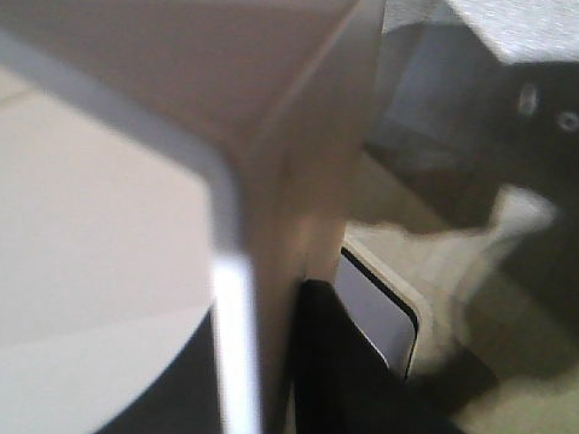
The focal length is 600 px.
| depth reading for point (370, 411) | 8 cm |
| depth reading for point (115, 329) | 26 cm |
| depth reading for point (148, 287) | 29 cm |
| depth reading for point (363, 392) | 8 cm |
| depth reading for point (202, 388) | 7 cm |
